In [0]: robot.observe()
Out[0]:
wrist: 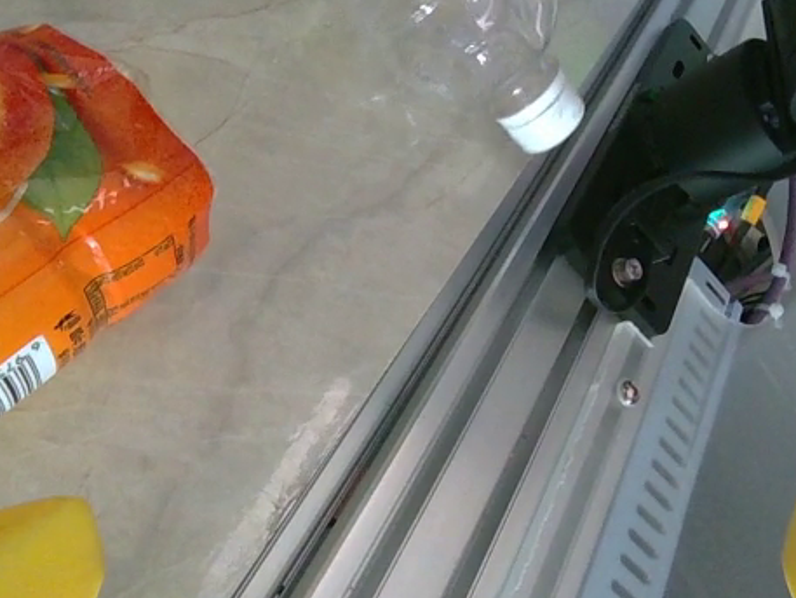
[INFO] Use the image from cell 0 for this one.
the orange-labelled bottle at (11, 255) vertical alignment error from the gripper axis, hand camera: Up 2.4 centimetres
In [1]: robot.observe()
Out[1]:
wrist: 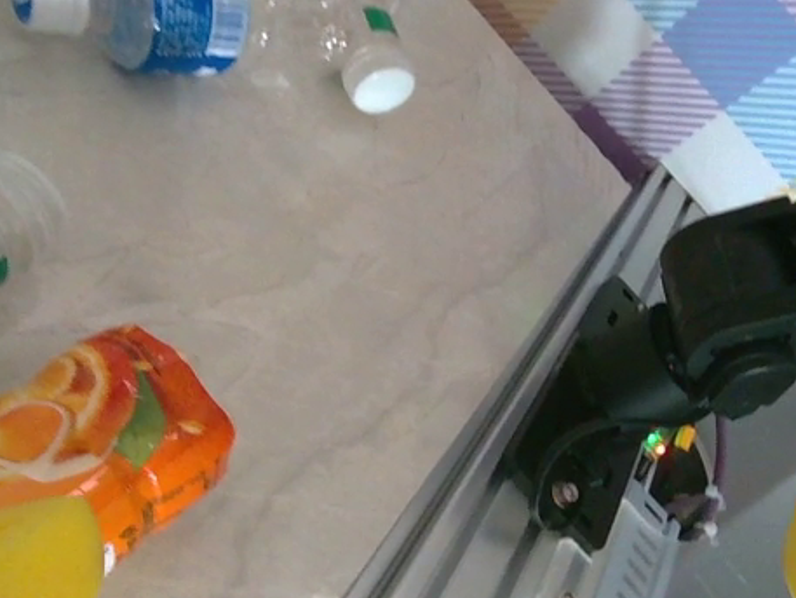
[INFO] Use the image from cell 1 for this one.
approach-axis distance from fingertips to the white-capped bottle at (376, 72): 32.7 centimetres
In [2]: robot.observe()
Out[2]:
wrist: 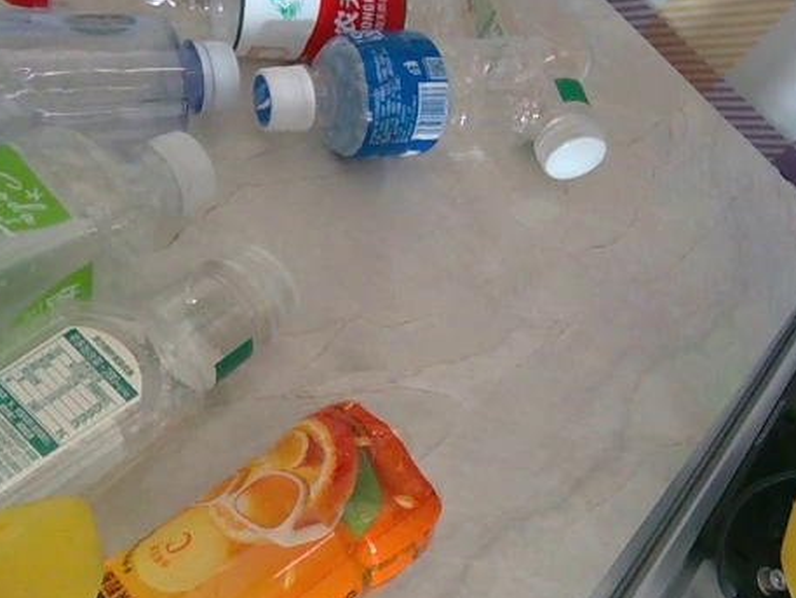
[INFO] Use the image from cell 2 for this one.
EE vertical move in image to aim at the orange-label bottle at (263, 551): Down
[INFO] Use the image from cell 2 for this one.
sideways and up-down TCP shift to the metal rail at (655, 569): Right 10.2 centimetres, down 19.0 centimetres
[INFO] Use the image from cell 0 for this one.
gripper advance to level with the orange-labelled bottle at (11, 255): 3.9 centimetres
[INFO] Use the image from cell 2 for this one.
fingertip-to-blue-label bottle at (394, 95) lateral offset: Left 2.0 centimetres
